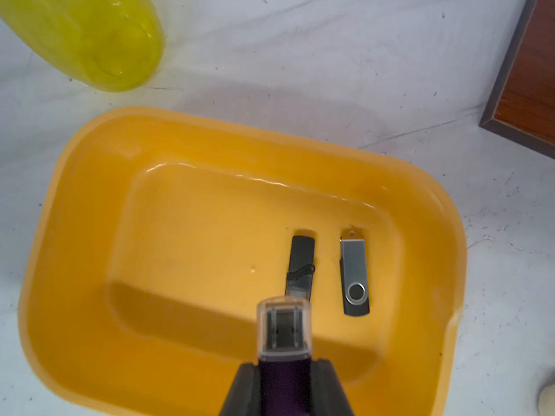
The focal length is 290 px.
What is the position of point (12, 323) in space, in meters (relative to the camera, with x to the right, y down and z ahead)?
(-0.213, 0.087, 0.235)

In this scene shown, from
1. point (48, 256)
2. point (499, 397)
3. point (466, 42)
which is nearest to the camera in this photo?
point (48, 256)

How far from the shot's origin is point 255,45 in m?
0.25

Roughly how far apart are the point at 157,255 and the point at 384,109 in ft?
0.70

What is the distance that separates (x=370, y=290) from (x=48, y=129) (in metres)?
0.30

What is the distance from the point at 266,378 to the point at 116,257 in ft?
0.65

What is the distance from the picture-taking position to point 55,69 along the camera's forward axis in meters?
0.26

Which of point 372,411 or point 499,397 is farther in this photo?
point 499,397

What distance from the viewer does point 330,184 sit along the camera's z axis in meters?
0.22

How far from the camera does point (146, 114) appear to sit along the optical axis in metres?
0.18

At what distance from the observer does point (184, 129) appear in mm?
190

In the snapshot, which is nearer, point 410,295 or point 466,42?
point 410,295

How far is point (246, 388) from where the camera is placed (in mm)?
73

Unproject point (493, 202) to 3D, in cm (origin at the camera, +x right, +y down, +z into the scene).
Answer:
(17.1, -0.4, 22.6)

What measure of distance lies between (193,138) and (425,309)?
7.25 inches

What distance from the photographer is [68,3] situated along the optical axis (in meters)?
0.18

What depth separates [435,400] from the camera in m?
0.15

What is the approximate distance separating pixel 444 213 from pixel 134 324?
9.10 inches

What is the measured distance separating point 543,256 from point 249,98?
0.26 m

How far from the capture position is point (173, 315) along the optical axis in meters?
0.23

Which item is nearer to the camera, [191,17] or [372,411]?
[372,411]

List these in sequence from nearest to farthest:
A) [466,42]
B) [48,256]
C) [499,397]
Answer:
1. [48,256]
2. [499,397]
3. [466,42]

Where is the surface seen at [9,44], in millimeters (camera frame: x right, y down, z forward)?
(-238, -135, 263)
